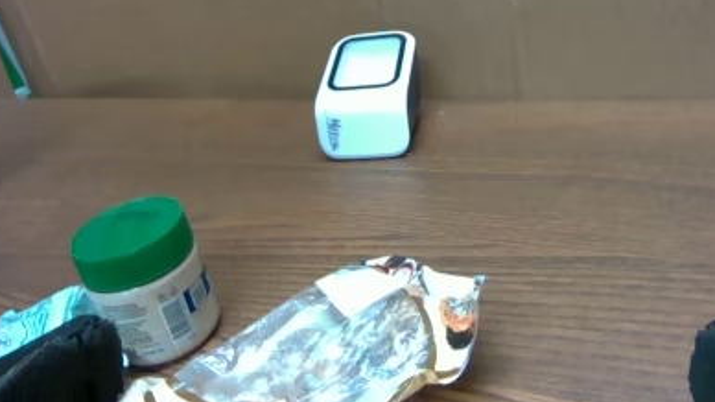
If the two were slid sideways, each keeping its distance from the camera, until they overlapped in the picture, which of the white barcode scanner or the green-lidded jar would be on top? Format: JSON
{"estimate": "the green-lidded jar"}
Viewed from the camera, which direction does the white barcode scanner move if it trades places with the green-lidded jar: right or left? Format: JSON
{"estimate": "left"}
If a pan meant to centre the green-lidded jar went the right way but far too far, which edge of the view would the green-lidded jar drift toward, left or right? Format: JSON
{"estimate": "right"}
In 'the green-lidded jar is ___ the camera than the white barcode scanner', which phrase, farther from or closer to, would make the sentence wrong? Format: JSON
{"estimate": "farther from"}
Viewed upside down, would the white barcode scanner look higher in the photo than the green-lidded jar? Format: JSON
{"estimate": "no"}
